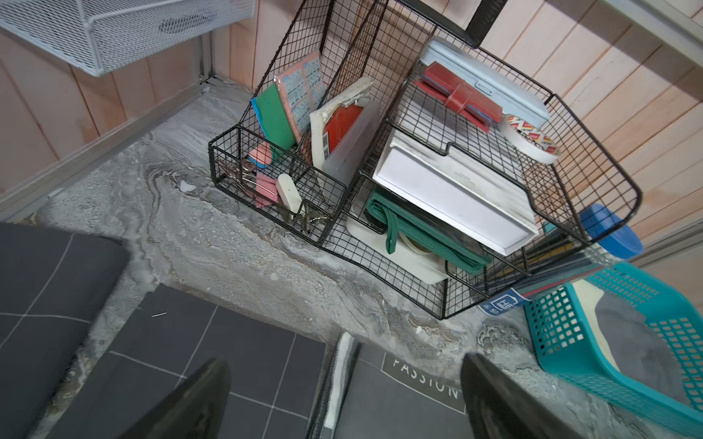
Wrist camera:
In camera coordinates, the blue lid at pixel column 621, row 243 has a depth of 27 cm.
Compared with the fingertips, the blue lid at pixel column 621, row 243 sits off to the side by 30 cm to the right.
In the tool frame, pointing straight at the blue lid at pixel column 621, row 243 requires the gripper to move down.
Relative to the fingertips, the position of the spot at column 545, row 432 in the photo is lower.
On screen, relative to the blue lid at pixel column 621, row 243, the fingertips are lower.
